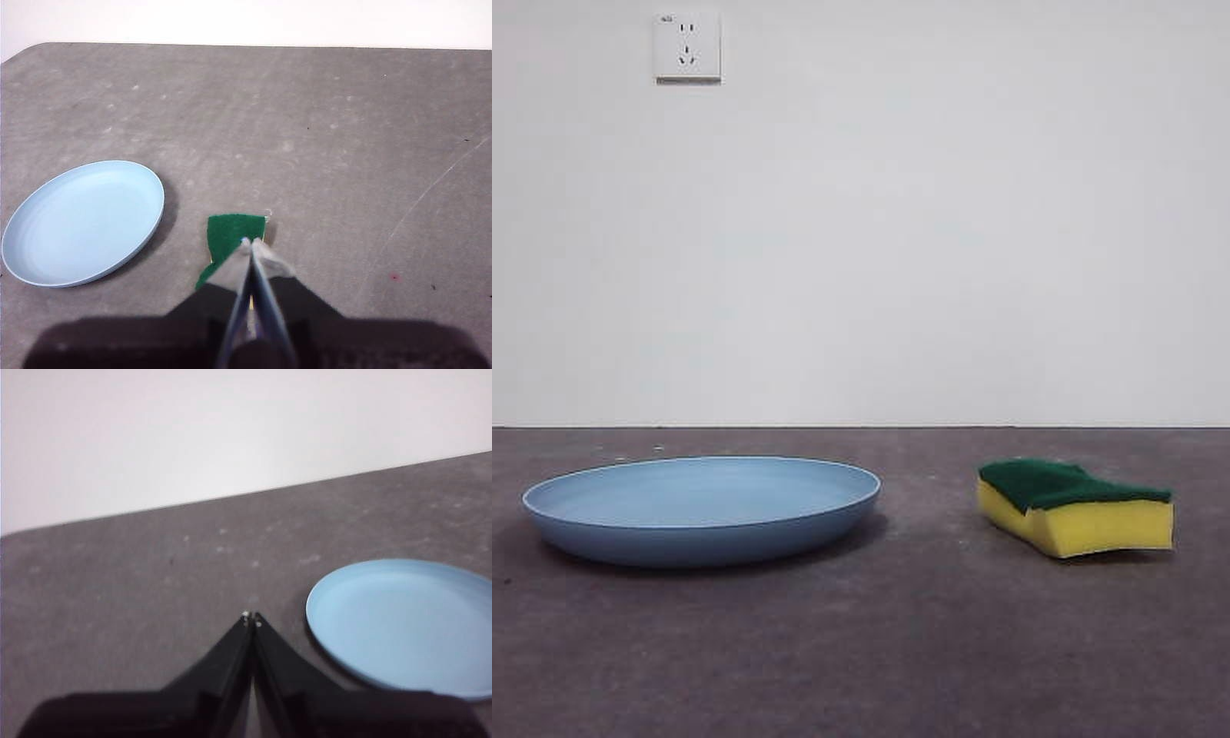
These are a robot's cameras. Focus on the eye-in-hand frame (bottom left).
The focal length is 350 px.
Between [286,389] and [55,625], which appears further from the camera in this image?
[286,389]

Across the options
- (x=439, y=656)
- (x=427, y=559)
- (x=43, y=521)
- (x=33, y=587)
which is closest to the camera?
(x=439, y=656)

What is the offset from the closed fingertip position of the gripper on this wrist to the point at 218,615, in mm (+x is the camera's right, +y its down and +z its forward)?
(-38, 44, 268)

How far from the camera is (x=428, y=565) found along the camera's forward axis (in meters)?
0.407

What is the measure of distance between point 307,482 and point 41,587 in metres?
0.589

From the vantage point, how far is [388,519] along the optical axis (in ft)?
1.939

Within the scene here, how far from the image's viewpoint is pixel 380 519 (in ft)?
1.962

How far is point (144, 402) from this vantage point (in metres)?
0.680

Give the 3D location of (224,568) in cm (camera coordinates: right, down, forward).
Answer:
(-4.0, 2.1, 49.7)

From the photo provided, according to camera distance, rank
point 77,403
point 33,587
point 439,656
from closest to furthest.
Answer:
point 439,656
point 33,587
point 77,403

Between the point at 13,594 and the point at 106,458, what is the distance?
1.094 ft

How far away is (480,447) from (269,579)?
2.593ft

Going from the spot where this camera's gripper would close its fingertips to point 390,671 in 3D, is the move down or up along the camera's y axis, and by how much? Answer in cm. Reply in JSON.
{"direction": "down", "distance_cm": 7.4}

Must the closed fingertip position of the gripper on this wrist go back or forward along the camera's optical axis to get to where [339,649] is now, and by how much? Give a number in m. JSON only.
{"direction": "forward", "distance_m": 0.193}

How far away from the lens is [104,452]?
699 millimetres

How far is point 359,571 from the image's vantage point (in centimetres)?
41.6

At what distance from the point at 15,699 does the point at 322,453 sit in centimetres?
72.1

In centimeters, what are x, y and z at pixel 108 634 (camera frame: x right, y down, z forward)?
(-15.8, 8.9, 38.8)

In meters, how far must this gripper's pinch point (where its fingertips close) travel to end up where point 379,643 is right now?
0.238

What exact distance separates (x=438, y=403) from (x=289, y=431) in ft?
1.211

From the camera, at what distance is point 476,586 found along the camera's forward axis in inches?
14.69

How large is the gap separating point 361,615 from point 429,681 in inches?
3.69

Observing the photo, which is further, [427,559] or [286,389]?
[286,389]

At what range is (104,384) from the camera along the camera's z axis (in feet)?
2.137

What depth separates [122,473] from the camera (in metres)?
0.724

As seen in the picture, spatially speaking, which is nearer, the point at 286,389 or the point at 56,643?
the point at 56,643

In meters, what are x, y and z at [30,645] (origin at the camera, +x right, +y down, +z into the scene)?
(-0.243, 0.100, 0.384)
